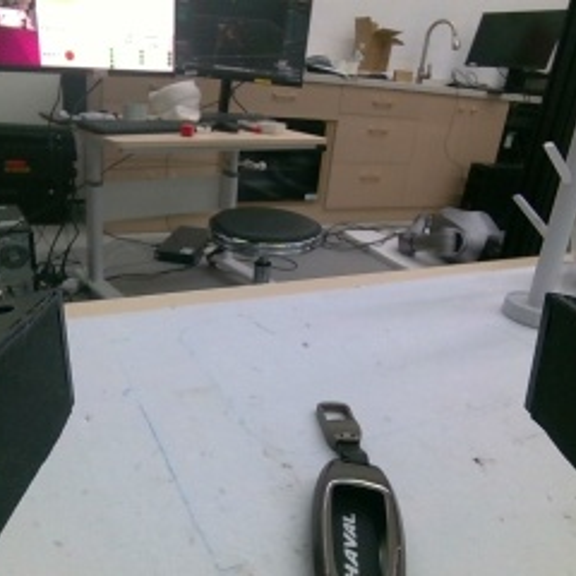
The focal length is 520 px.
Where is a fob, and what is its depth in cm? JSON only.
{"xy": [358, 522], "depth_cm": 24.1}
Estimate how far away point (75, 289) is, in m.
1.991
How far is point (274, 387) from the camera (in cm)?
36.1
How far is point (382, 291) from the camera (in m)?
0.542
